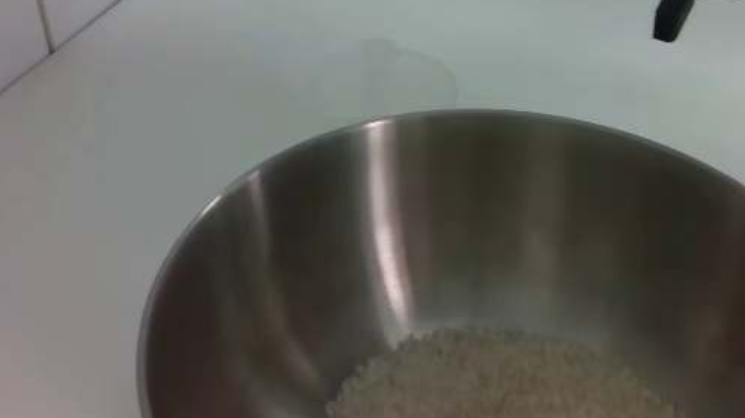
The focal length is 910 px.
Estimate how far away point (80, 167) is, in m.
0.505
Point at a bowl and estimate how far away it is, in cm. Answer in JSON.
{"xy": [480, 203], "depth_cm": 38.3}
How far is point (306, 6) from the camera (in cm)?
66.2
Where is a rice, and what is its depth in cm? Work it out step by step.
Location: (509, 414)
Opposite edges: (334, 400), (667, 400)
Size in the image = 667 - 334 = 333 px
Physical size: about 12.8 cm
Distance from the camera = focal length * physical size / size in the image = 910 * 12.8 / 333 = 35.0 cm
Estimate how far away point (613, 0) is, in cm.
65.8
